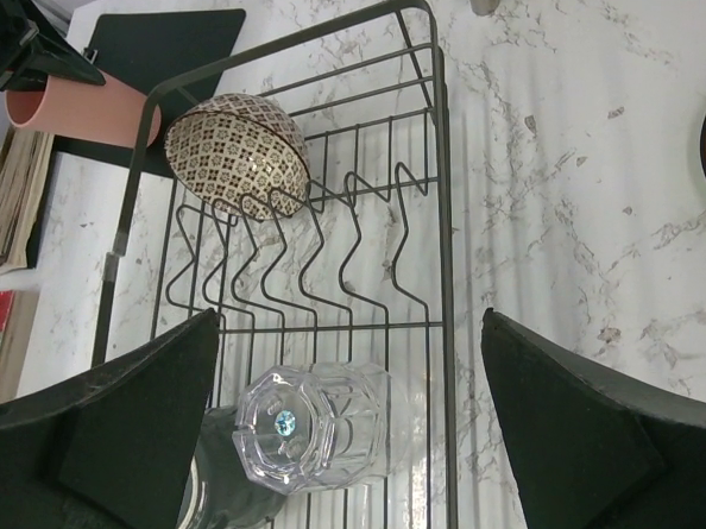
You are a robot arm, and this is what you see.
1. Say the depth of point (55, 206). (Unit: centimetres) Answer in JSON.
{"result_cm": 61.7}
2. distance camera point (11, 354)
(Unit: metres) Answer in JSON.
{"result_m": 0.557}
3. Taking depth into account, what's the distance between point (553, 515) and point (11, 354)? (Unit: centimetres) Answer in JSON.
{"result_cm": 64.8}
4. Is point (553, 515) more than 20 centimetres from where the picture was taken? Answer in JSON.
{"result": false}
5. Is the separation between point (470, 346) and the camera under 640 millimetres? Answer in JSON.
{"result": true}
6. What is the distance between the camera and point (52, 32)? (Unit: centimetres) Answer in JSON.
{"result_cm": 41.7}
